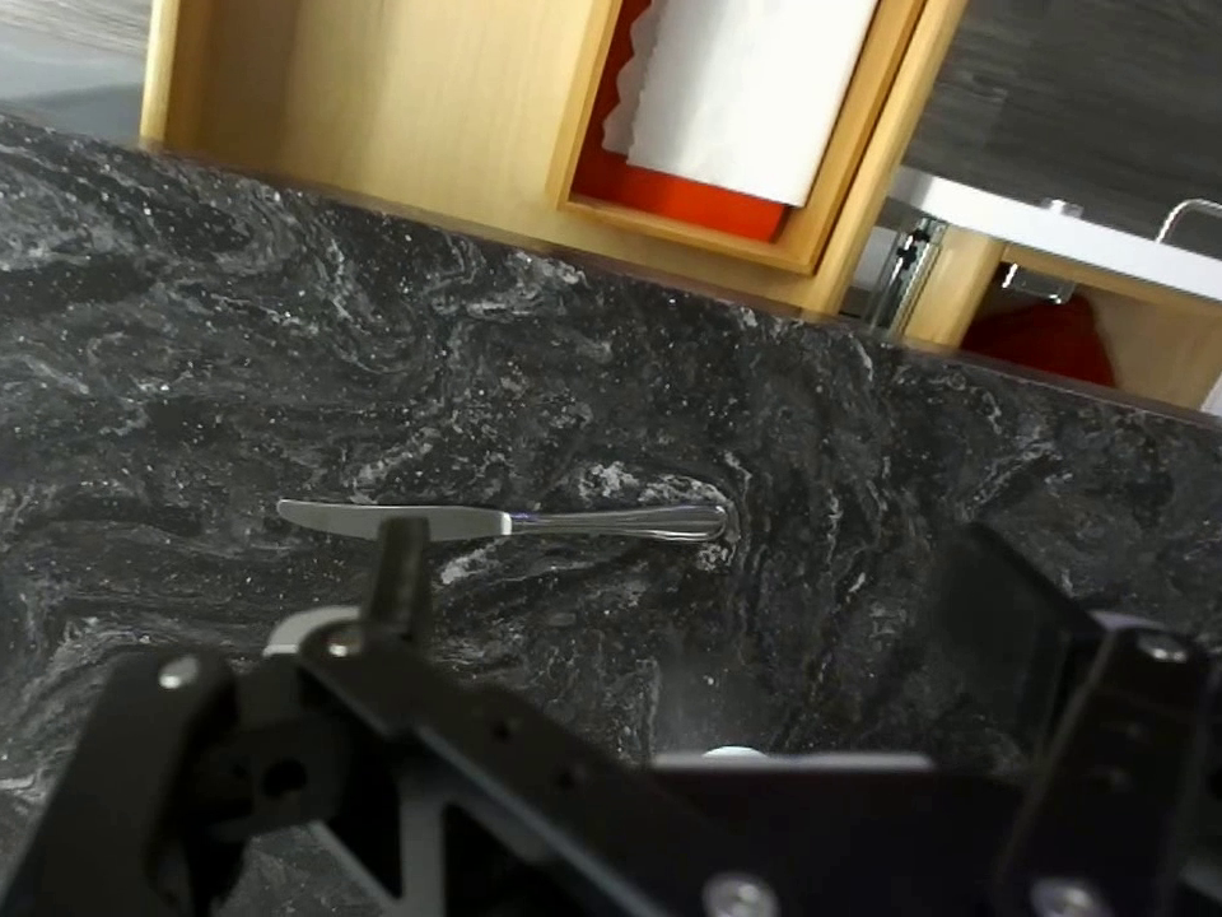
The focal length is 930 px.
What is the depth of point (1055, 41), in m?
1.212
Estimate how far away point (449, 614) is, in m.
0.503
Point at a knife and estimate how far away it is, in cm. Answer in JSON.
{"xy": [625, 522], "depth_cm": 47.8}
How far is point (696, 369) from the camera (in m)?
0.451
